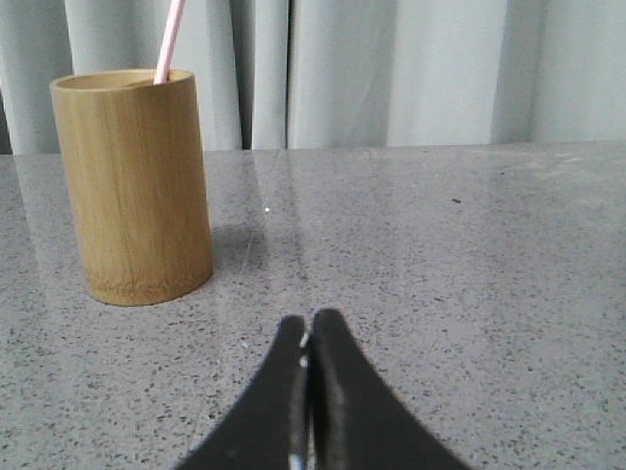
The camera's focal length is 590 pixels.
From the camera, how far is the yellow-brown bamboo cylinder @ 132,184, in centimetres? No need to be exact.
Depth: 33cm.
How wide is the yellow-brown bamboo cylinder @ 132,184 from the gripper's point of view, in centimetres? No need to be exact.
I'd estimate 8cm.
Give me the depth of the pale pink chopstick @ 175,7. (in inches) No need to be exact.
Its depth is about 15in.
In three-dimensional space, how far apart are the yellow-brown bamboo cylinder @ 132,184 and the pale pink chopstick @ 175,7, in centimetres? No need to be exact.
Roughly 13cm.
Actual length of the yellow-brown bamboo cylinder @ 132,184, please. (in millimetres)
Roughly 148mm.
